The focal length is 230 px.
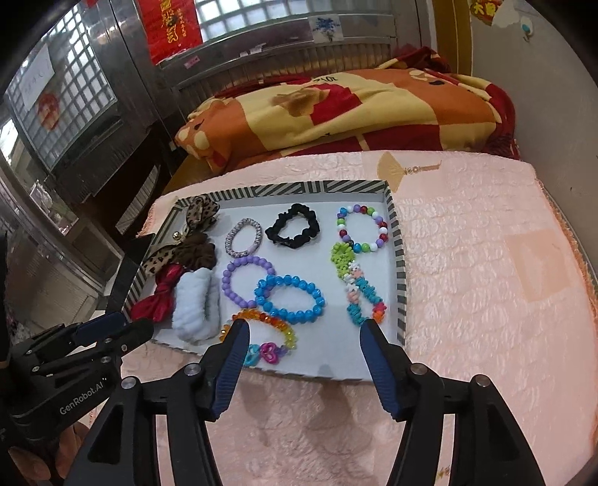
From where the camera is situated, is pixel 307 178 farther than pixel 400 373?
Yes

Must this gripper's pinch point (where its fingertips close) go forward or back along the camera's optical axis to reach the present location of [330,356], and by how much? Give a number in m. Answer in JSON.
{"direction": "forward", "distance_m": 0.067}

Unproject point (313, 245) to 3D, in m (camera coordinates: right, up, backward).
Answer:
(0.014, 0.023, -0.267)

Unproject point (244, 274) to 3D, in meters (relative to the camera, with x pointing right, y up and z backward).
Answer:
(-0.066, -0.012, -0.264)

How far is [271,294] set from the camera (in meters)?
0.243

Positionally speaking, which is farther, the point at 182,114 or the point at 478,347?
the point at 182,114

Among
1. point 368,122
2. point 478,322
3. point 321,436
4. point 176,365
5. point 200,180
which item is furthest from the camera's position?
point 200,180

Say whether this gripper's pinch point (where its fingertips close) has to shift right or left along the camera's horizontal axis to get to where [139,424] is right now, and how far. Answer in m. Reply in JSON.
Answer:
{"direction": "left", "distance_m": 0.054}

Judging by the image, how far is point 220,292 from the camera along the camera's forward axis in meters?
0.257

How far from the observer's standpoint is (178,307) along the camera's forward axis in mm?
222

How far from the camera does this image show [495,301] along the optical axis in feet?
0.598

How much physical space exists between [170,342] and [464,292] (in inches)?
13.26

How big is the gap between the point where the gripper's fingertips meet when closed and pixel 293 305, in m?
0.102

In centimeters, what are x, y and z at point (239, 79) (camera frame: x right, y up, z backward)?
(-16.8, 50.3, -45.7)

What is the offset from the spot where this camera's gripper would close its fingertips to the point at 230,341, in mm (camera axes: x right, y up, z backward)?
(-33, 2, 34)

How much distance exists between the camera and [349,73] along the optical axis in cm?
37.1

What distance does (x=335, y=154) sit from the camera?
0.321 metres

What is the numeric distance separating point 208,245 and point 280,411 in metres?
0.213

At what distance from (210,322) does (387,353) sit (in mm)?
181

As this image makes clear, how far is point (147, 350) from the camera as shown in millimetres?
232

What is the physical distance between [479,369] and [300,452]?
7.15 inches

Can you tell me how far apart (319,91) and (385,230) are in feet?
0.838

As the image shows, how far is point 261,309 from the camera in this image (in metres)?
0.235

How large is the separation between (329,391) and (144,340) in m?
0.159

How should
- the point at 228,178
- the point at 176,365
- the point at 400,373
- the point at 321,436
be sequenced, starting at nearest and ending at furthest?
the point at 400,373 < the point at 321,436 < the point at 176,365 < the point at 228,178

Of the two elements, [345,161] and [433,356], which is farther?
[345,161]

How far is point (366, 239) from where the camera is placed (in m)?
0.257
